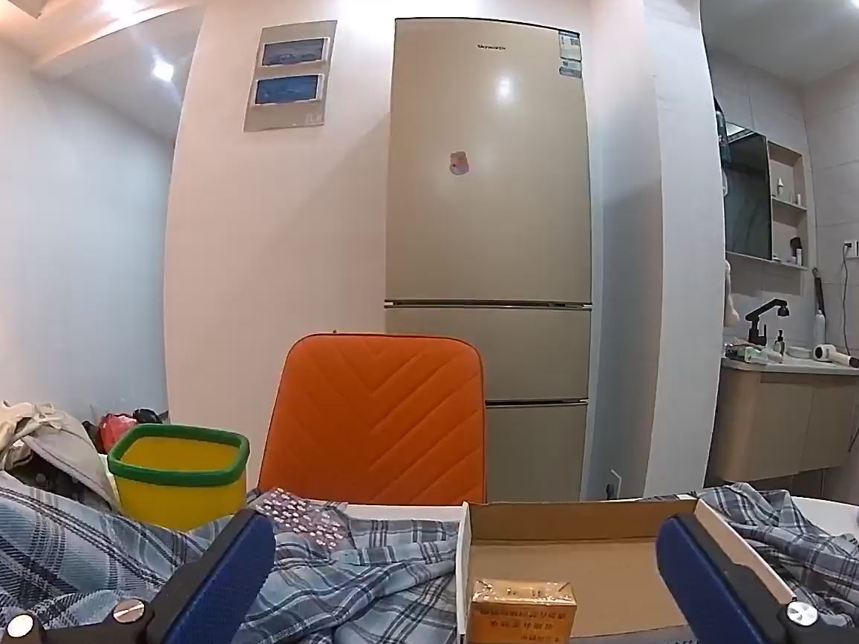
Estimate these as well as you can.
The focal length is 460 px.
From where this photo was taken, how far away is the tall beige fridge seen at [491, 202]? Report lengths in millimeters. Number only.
1039
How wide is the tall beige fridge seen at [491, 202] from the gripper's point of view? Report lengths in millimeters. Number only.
500
